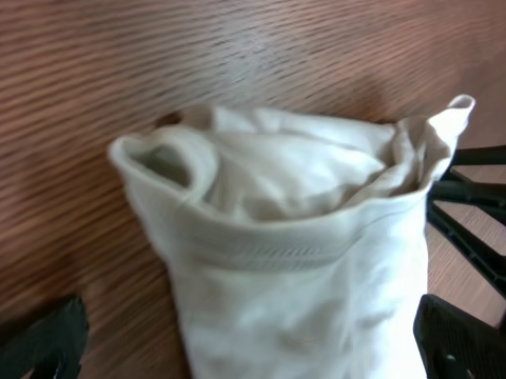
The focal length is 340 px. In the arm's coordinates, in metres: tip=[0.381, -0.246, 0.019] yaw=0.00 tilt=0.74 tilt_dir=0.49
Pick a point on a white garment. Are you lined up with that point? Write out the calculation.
White garment: at (276, 194)
Spot straight below the gripper: (196, 278)
Offset right in the picture: about 0.030 m
Offset up in the picture: about 0.028 m
Picture right, in the arm's axes = (cos(yaw), sin(yaw)) = (cos(0.00), sin(0.00)) = (1.000, 0.000)
Picture up, in the arm's axes = (-sin(yaw), cos(yaw)) = (0.000, 1.000)
Move = offset right * picture right + offset up * picture up = 0.030 * (1.000, 0.000) + 0.028 * (0.000, 1.000) = (0.030, 0.028) m
New position = tip + move = (0.381, -0.246) + (0.030, 0.028) = (0.411, -0.218) m
Distance to move = sqrt(0.030^2 + 0.028^2) = 0.041 m
Lined up (within 0.02 m)? 0.041 >= 0.02, so no
